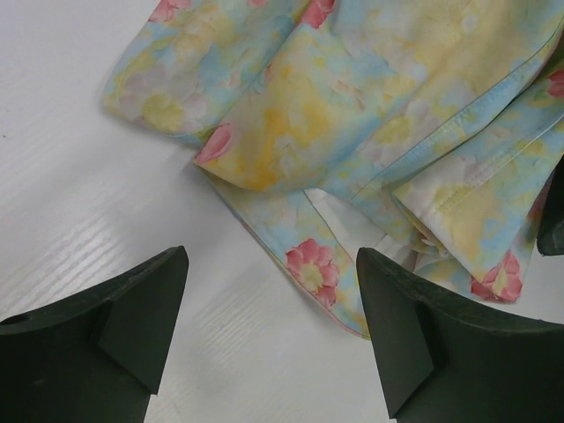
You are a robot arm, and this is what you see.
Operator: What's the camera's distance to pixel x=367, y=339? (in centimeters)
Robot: ~24.6 centimeters
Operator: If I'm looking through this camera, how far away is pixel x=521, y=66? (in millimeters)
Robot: ~171 millimeters
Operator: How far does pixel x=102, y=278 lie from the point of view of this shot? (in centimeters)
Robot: ~19.3 centimeters
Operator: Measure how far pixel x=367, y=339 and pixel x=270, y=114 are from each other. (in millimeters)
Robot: ~171 millimeters
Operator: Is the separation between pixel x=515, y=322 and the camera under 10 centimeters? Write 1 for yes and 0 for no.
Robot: 1
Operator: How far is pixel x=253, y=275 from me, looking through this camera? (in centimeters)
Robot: ~22.2 centimeters
